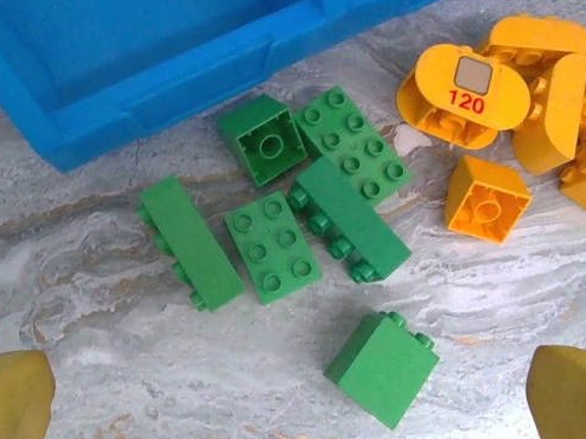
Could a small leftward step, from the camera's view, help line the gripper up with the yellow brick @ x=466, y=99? no
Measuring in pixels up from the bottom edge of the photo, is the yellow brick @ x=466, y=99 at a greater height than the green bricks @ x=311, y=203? yes
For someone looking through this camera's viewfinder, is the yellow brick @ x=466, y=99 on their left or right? right
